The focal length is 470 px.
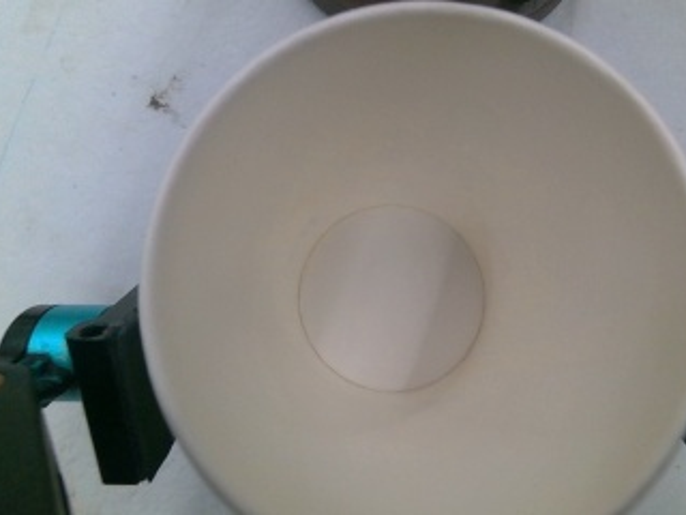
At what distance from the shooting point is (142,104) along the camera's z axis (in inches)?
5.78

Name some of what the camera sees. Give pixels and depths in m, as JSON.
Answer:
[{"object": "cup", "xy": [421, 267], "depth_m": 0.138}]

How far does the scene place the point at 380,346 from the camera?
135mm

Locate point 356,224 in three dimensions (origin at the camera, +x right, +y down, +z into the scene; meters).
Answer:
(0.004, -0.010, 0.140)

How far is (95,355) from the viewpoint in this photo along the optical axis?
0.07m

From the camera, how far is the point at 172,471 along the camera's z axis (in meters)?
0.13

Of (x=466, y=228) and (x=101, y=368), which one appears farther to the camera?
(x=466, y=228)

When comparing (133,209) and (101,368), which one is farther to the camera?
(133,209)

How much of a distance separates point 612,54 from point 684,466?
0.13 meters

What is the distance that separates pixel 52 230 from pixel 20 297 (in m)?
0.02

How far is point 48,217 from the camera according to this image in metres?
0.14

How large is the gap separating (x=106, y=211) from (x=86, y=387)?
90 mm

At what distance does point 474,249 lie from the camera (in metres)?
0.13

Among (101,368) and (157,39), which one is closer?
(101,368)

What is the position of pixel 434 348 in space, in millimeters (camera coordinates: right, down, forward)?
(27, 27, 134)

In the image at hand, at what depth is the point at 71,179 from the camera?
14.4cm

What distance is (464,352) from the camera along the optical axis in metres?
0.13

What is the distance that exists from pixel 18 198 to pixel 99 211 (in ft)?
0.08
